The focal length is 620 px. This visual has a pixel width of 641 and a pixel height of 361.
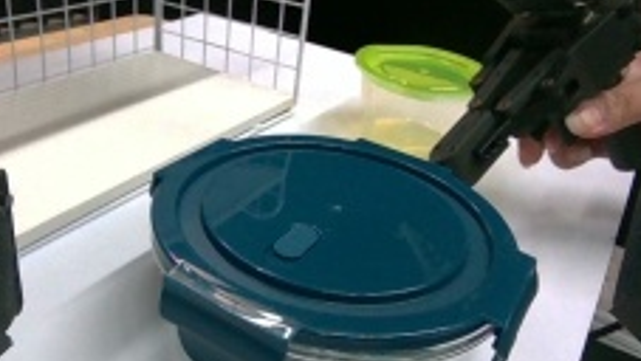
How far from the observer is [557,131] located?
0.370 m

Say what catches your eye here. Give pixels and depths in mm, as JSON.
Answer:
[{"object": "container", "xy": [326, 246], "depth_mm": 238}]

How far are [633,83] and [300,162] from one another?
0.608 feet

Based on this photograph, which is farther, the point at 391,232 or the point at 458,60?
the point at 458,60

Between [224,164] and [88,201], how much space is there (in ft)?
0.328

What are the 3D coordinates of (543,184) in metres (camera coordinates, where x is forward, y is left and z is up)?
(0.461, -0.160, -0.003)

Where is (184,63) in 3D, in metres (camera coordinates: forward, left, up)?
(0.542, 0.123, 0.105)

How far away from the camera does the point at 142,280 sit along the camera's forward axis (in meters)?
0.301

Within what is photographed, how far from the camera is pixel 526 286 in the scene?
0.241 m

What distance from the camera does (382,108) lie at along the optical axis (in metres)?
0.447

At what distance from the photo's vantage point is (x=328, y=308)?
0.209 m

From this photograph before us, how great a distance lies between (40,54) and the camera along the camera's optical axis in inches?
20.14

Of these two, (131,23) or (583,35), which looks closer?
(583,35)

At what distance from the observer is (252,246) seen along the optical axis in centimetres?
23.0

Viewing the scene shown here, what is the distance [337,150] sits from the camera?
0.310 metres

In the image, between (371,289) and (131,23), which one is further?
(131,23)

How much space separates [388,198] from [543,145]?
145 mm

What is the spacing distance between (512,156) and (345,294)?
0.320 meters
